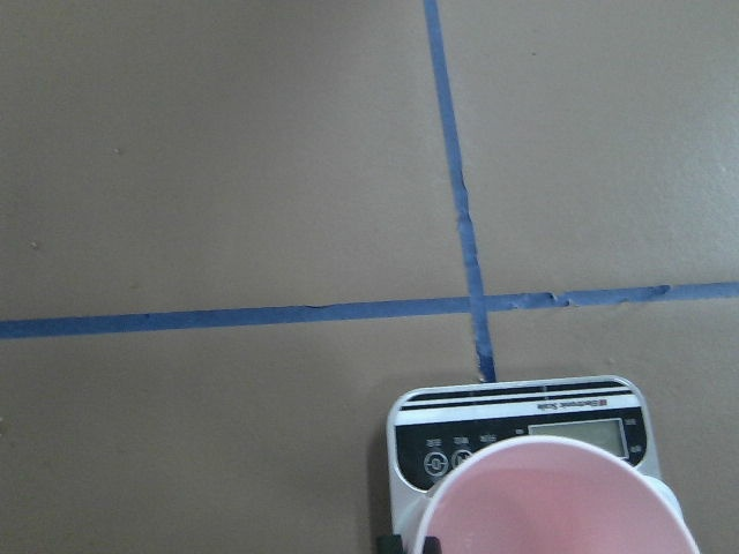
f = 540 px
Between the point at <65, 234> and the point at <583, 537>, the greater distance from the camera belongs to the point at <65, 234>.
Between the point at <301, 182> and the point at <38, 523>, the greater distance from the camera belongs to the point at <301, 182>.
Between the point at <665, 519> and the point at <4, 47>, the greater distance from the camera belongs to the point at <4, 47>.
